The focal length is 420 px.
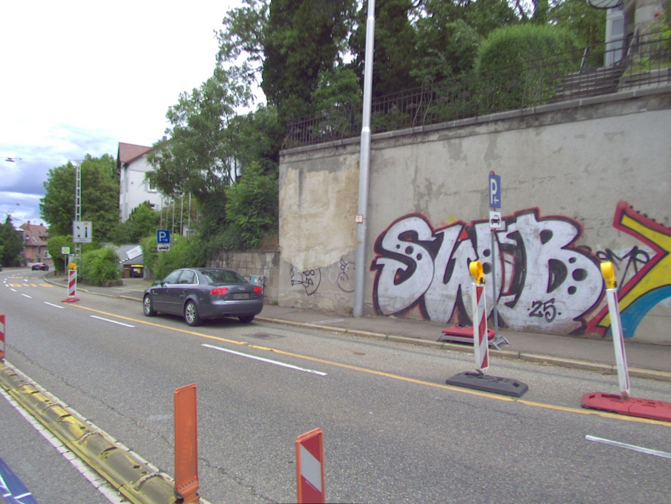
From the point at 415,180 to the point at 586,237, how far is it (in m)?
3.73

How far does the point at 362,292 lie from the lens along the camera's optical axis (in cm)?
1069

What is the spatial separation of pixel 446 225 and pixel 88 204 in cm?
4735

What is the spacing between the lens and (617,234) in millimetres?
7608

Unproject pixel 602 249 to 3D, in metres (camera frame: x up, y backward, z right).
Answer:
(0.04, -7.78, 4.83)

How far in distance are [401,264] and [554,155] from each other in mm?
3936

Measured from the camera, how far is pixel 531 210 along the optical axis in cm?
843

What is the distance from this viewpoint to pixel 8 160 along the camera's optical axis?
28126 millimetres

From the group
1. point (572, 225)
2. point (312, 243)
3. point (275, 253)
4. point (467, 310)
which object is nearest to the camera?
point (572, 225)

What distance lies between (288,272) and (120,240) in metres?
38.8

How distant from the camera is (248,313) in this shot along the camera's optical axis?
9969mm

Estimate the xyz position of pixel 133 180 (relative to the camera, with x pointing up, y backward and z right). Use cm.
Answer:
(940, -5615, -2755)

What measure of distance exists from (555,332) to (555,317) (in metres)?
0.28

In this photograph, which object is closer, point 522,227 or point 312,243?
point 522,227

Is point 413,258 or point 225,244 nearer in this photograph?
point 413,258

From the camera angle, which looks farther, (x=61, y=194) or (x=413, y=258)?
(x=61, y=194)

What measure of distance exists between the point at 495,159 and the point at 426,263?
2663 mm

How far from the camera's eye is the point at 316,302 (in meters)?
12.2

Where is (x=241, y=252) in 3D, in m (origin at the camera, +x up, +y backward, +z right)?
(-0.03, -14.76, -3.34)

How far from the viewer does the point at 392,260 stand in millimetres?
10463

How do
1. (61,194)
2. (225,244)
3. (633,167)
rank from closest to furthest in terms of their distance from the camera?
(633,167) → (225,244) → (61,194)

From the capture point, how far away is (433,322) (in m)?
9.66

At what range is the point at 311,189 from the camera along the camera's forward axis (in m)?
12.3
